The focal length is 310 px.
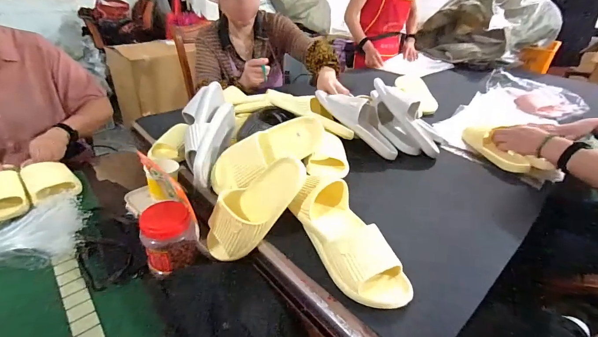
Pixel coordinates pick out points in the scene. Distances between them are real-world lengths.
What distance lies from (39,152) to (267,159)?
2.030 ft

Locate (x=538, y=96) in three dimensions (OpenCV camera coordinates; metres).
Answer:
(0.935, -0.279, 1.211)

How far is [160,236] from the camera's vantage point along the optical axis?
57.0 centimetres

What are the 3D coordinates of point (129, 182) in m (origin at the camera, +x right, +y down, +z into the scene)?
(-0.489, 0.040, 0.897)

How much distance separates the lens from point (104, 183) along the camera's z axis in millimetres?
831

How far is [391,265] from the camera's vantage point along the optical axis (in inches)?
19.15

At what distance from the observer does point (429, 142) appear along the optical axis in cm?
84.0

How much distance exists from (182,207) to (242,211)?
10.9cm

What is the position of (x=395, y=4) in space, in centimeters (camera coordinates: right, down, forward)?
(48.7, -82.8, 157.1)

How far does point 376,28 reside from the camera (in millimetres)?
1639

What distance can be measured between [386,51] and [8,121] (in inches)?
62.22

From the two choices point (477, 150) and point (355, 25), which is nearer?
point (477, 150)

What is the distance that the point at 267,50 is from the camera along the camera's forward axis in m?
1.258

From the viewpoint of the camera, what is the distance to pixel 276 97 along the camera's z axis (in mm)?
940

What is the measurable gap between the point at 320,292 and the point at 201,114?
1.569 ft

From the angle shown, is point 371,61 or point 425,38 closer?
point 371,61

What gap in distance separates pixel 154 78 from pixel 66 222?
5.883ft

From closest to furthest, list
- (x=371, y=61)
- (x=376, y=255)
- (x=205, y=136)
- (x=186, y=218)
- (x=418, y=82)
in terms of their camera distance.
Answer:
(x=376, y=255) → (x=186, y=218) → (x=205, y=136) → (x=418, y=82) → (x=371, y=61)

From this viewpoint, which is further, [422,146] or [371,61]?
[371,61]

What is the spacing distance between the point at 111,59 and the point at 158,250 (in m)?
2.083

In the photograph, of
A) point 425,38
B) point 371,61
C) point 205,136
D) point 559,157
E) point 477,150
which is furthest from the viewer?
point 425,38

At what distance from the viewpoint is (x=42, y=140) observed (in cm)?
82.2

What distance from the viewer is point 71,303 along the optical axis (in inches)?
21.67
